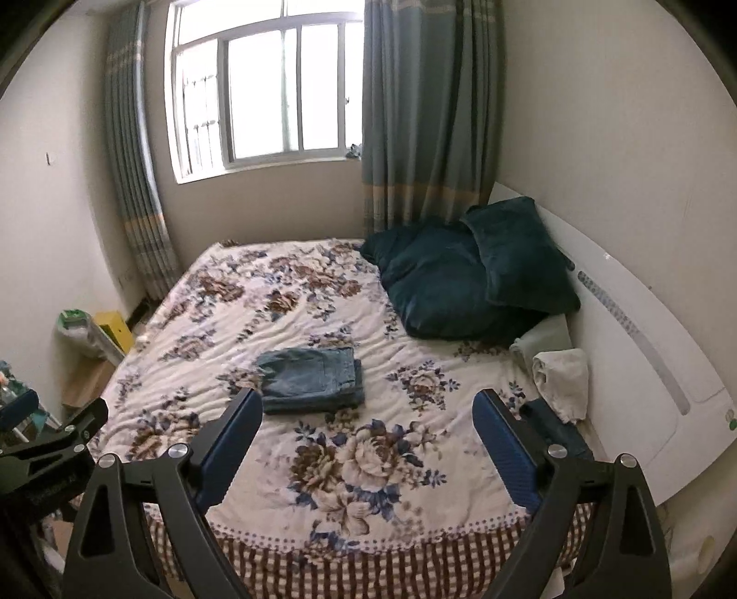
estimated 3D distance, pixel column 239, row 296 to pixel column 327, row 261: 52 cm
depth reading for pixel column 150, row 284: 196 cm
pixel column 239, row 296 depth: 129 cm
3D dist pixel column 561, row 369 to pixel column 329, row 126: 193 cm
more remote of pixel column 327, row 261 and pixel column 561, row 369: pixel column 327, row 261
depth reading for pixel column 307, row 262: 154 cm
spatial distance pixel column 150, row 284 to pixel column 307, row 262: 162 cm
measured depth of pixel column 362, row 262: 153 cm
